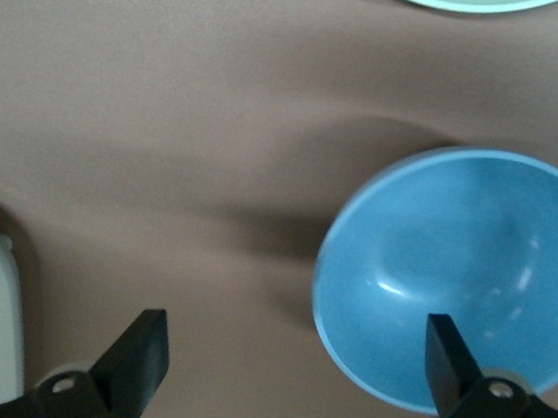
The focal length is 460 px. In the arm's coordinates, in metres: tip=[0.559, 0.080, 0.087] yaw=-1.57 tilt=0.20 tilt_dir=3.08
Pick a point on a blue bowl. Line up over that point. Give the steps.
Blue bowl: at (483, 237)
Where the gripper would land: (308, 231)
Offset right in the picture ≈ 0.094 m
Offset up in the picture ≈ -0.002 m
Picture right, in the arm's axes = (cos(yaw), sin(yaw)) = (cos(-1.57), sin(-1.57)) = (0.001, -1.000)
Picture up, in the arm's axes = (-sin(yaw), cos(yaw)) = (1.000, 0.001)
Move = offset right * picture right + offset up * picture up = 0.094 * (0.001, -1.000) + (-0.002) * (1.000, 0.001) = (-0.002, -0.094) m
New position = tip + move = (0.559, 0.080) + (-0.002, -0.094) = (0.557, -0.014) m
Distance to move = sqrt((-0.002)^2 + (-0.094)^2) = 0.094 m
Lined up to begin with (within 0.02 m)? 0.094 >= 0.02, so no
